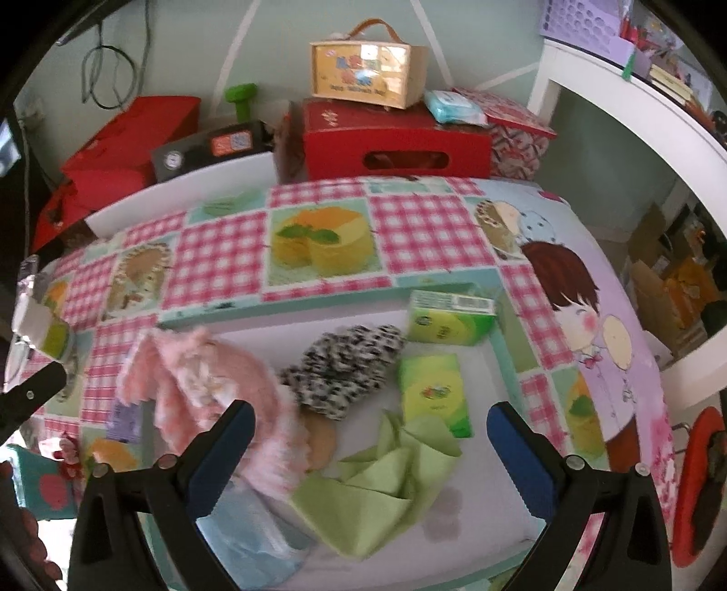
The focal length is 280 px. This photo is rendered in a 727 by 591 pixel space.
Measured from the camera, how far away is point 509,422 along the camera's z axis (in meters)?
0.085

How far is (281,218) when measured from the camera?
29.9cm

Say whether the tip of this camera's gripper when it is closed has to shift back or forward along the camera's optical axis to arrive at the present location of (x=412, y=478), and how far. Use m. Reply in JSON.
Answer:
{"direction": "forward", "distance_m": 0.024}

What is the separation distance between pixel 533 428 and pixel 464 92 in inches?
26.32

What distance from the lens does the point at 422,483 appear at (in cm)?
15.0

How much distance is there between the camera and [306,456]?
0.167m

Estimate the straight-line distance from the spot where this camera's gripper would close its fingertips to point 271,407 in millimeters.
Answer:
58

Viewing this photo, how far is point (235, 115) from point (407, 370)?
67.8cm

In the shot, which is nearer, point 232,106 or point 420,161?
point 420,161

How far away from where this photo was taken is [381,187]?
1.089 feet

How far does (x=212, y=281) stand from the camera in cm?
25.7

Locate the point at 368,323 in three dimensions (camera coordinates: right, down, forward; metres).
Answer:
(0.000, 0.002, 0.237)

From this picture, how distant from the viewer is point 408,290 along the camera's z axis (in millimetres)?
229

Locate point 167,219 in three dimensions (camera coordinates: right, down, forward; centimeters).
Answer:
(-28.6, -14.4, 30.3)

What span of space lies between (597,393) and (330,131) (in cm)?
48.6

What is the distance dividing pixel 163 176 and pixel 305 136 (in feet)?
0.763

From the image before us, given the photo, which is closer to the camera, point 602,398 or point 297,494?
point 297,494

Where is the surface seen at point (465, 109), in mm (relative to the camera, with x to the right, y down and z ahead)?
(173, -373, 368)

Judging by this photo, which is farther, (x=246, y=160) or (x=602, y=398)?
(x=246, y=160)

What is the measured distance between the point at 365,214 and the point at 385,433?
0.771 feet

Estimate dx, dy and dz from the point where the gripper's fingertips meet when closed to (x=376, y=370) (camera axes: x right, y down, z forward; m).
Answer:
(0.004, -0.004, 0.049)

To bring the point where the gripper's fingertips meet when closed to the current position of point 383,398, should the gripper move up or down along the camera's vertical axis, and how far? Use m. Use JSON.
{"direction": "down", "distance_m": 0.022}

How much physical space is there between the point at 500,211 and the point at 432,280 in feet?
0.554

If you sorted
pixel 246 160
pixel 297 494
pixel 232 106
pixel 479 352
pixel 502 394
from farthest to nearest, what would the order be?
pixel 232 106 → pixel 246 160 → pixel 479 352 → pixel 502 394 → pixel 297 494

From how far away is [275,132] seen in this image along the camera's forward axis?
329 millimetres

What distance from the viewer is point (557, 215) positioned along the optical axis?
0.328 m

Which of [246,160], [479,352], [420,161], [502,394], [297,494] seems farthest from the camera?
[420,161]
